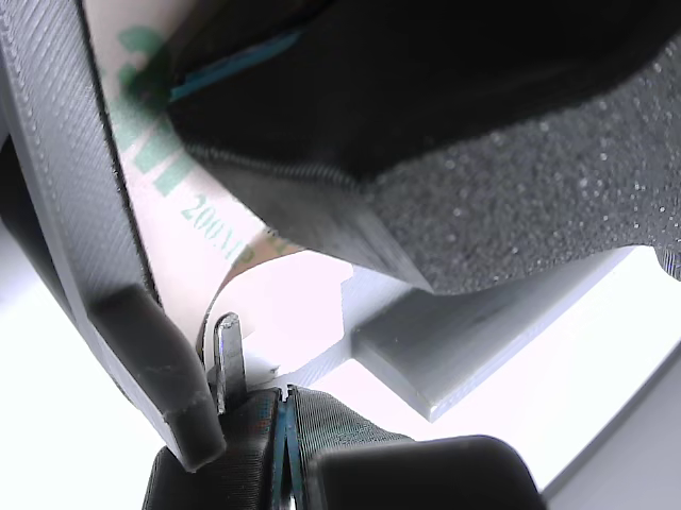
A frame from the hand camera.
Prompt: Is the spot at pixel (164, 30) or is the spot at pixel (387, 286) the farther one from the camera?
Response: the spot at pixel (387, 286)

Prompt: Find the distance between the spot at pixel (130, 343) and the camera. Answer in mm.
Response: 84 millimeters

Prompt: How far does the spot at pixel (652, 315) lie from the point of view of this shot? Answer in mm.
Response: 517 millimeters

